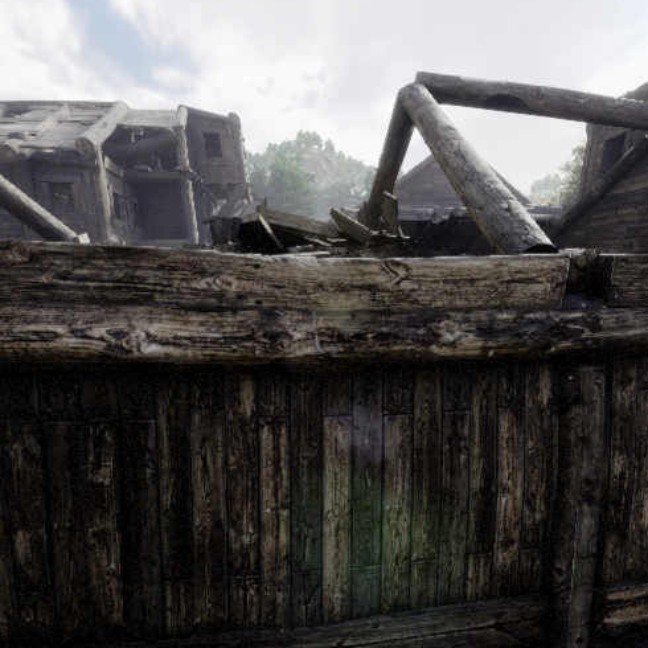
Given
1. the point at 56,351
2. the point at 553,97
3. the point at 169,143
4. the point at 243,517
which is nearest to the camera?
the point at 56,351

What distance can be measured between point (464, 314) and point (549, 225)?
8.94 meters

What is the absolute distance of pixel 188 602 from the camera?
311 cm

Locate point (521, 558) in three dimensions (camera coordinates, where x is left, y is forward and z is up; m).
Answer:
(-1.70, 3.36, -2.01)

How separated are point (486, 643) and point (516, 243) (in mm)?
3493

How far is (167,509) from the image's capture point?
307 centimetres

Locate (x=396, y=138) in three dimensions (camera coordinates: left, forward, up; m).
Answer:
(-1.39, 8.29, 3.47)

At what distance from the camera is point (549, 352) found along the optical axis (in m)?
3.20

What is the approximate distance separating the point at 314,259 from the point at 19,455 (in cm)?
239

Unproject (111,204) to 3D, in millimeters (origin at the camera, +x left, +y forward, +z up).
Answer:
(7616, 16292, 4228)

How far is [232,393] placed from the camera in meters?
3.08

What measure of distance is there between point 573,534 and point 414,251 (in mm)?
3523

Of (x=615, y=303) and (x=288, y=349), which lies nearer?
(x=288, y=349)

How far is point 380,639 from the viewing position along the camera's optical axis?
127 inches

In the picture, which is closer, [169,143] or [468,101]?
[468,101]

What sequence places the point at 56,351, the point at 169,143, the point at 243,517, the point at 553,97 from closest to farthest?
the point at 56,351
the point at 243,517
the point at 553,97
the point at 169,143

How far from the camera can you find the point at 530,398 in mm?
3300

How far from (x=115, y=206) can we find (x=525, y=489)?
1781cm

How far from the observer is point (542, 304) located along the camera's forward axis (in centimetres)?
323

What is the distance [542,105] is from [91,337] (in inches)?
323

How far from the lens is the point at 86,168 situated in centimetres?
1547

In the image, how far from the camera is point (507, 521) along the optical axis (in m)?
3.32
